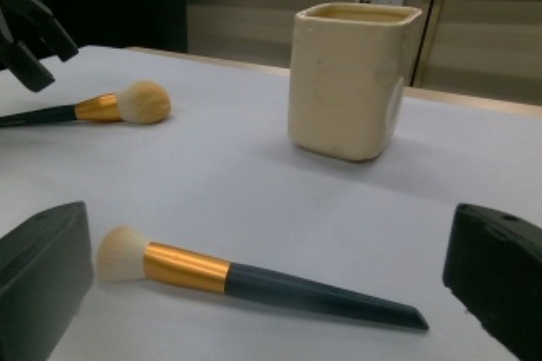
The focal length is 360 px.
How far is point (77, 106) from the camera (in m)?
0.37
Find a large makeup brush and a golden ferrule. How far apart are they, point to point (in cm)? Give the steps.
Large makeup brush: pixel (131, 259), depth ≈ 19.4 cm
Golden ferrule: pixel (176, 266), depth ≈ 19.2 cm
Gap in the image plane ≈ 2.5 cm
Depth gap = 19.4 − 19.2 = 0.2 cm
Total distance = √(gap in the image plane² + depth gap²) = √(2.5² + 0.2²) = 2.5 cm
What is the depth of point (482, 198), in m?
0.26
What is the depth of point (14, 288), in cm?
6.1
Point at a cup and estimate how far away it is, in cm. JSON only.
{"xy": [348, 67], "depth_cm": 25.8}
